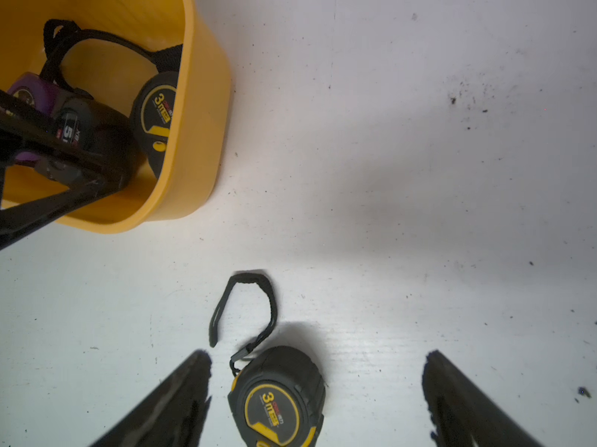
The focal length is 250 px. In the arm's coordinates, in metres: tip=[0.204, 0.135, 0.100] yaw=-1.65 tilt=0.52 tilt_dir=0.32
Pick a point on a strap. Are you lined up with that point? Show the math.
Strap: pixel (59, 41)
Spot straight below the gripper: (340, 297)
Error right in the image ≈ -0.271 m
Error up in the image ≈ 0.212 m
Image right, in the arm's axes = (cos(yaw), sin(yaw)) = (cos(-1.65), sin(-1.65)) = (-0.079, -0.997)
Image up, in the arm's axes = (-sin(yaw), cos(yaw)) = (0.997, -0.079)
Move = error right × image right + error up × image up = -0.271 × (-0.079, -0.997) + 0.212 × (0.997, -0.079) = (0.233, 0.253) m
New position = tip + move = (0.204, 0.135) + (0.233, 0.253) = (0.437, 0.388) m
Length of the move = √(0.233² + 0.253²) = 0.344 m
Lined up (within 0.02 m)? 0.344 ≥ 0.02, so no
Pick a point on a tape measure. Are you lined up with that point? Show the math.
Tape measure: pixel (275, 398)
Spot straight below the gripper: (340, 297)
Error right in the image ≈ -0.036 m
Error up in the image ≈ -0.052 m
Image right, in the arm's axes = (cos(yaw), sin(yaw)) = (cos(-1.65), sin(-1.65)) = (-0.079, -0.997)
Image up, in the arm's axes = (-sin(yaw), cos(yaw)) = (0.997, -0.079)
Move = error right × image right + error up × image up = -0.036 × (-0.079, -0.997) + (-0.052) × (0.997, -0.079) = (-0.049, 0.040) m
New position = tip + move = (0.204, 0.135) + (-0.049, 0.040) = (0.155, 0.175) m
Length of the move = √((-0.049)² + 0.040²) = 0.063 m
Lined up (within 0.02 m)? 0.063 ≥ 0.02, so no
